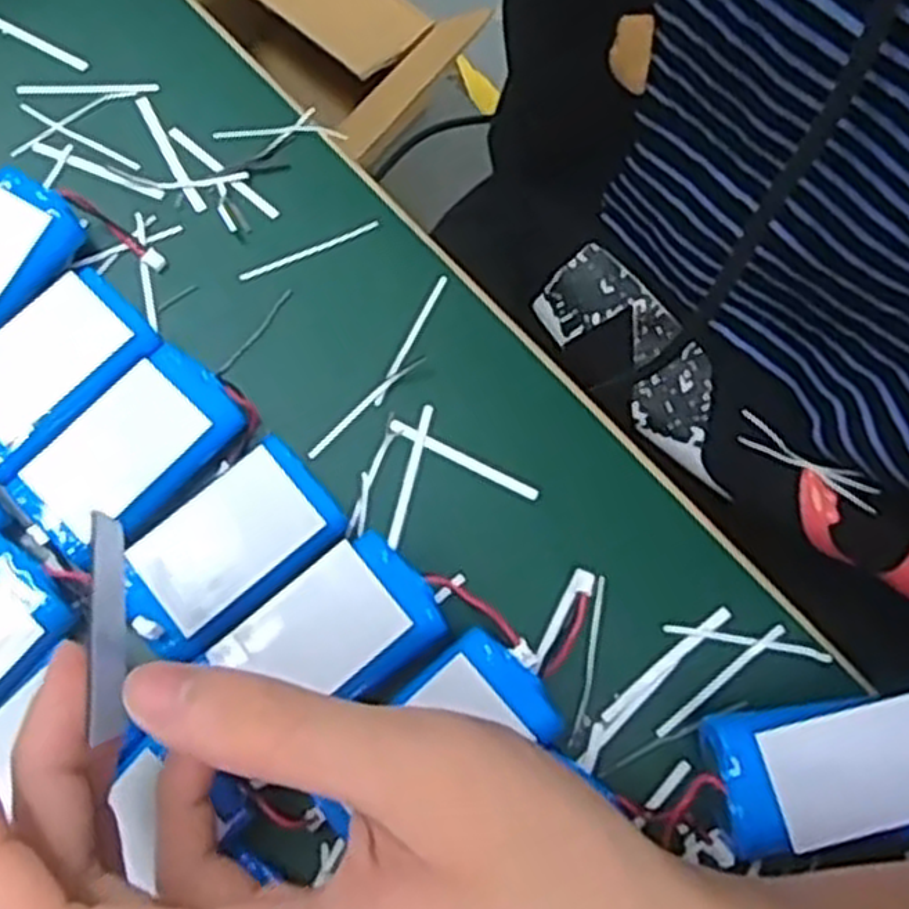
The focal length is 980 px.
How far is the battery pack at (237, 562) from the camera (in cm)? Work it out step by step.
Edges: (135, 633), (317, 481)
Real size ≈ 7.0 cm
Size in the image = √((317 - 135)² + (633 - 481)²) = 237 px
Distance = focal length · real size / size in the image = 980 · 7.0 / 237 = 28.9 cm
